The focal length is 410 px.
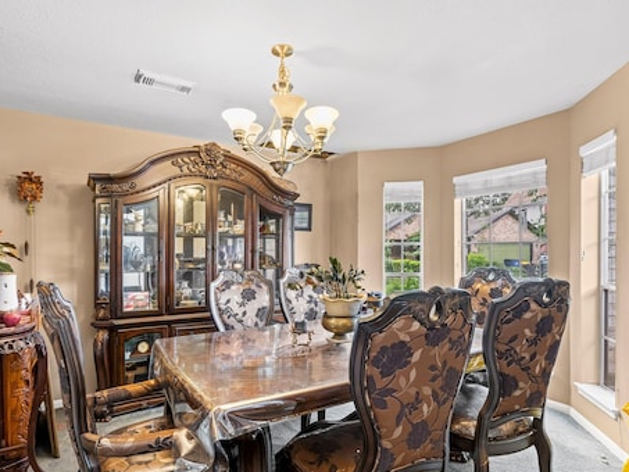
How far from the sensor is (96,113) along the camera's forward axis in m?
3.26

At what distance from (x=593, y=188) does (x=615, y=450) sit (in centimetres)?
180

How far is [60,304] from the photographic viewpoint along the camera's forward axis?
1.41 metres

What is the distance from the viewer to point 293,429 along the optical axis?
286 centimetres

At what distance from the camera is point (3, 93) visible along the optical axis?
2.86m

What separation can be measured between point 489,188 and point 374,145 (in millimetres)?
1210

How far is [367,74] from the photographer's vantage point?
2.60 m

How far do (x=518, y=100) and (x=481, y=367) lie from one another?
204 cm

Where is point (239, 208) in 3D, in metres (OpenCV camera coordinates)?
(-0.69, -0.24, 3.71)

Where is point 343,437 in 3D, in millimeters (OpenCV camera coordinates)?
(123, 862, 1694)

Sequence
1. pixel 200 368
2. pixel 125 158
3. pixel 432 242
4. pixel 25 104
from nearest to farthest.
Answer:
pixel 200 368 → pixel 25 104 → pixel 125 158 → pixel 432 242

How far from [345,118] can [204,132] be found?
52.8 inches

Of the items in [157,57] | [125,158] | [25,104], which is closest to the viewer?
[157,57]

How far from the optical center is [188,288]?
3.49 metres

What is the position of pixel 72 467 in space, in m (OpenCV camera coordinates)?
(-1.44, 1.38, 2.34)

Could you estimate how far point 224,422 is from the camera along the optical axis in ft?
4.36

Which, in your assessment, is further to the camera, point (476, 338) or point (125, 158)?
point (125, 158)

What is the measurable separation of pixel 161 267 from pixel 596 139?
335 cm

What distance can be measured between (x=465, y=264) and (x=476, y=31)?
8.26 feet

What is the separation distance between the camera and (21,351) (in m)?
2.21

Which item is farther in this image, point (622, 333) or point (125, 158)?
point (125, 158)

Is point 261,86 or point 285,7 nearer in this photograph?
point 285,7

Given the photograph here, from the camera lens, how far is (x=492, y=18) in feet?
6.57
